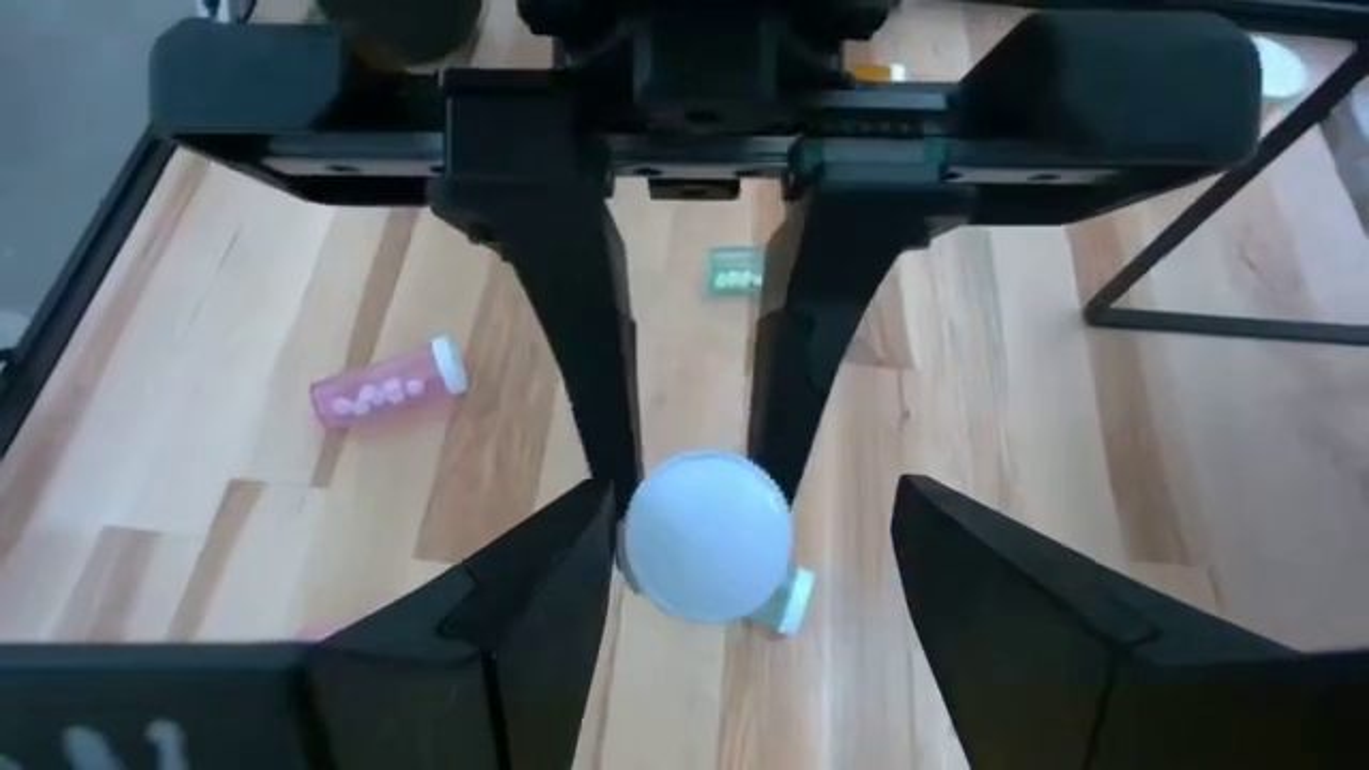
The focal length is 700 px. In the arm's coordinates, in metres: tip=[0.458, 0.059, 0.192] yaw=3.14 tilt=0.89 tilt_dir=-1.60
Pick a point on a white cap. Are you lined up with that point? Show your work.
White cap: pixel (706, 555)
Where the gripper would land if it went straight down: (760, 508)
Error right in the image ≈ -0.009 m
Error up in the image ≈ -0.010 m
Image right, in the arm's axes = (cos(yaw), sin(yaw)) = (cos(3.14), sin(3.14)) = (-1.000, 0.002)
Image up, in the arm's axes = (-sin(yaw), cos(yaw)) = (-0.002, -1.000)
Move = error right · image right + error up · image up = -0.009 · (-1.000, 0.002) + (-0.010) · (-0.002, -1.000) = (0.009, 0.010) m
Target = tip + move = (0.458, 0.059) + (0.009, 0.010) = (0.467, 0.069) m
Length of the move = √(0.009² + 0.010²) = 0.013 m
Lined up (within 0.02 m)? 0.013 < 0.02, so yes
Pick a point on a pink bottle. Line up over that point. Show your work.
Pink bottle: pixel (416, 377)
Where the gripper would land if it went straight down: (760, 508)
Error right in the image ≈ -0.128 m
Error up in the image ≈ 0.120 m
Image right, in the arm's axes = (cos(yaw), sin(yaw)) = (cos(3.14), sin(3.14)) = (-1.000, 0.002)
Image up, in the arm's axes = (-sin(yaw), cos(yaw)) = (-0.002, -1.000)
Move = error right · image right + error up · image up = -0.128 · (-1.000, 0.002) + 0.120 · (-0.002, -1.000) = (0.128, -0.120) m
Target = tip + move = (0.458, 0.059) + (0.128, -0.120) = (0.586, -0.061) m
Length of the move = √(0.128² + (-0.120)²) = 0.175 m
Lined up before the move (within 0.02 m)? 0.175 ≥ 0.02, so no
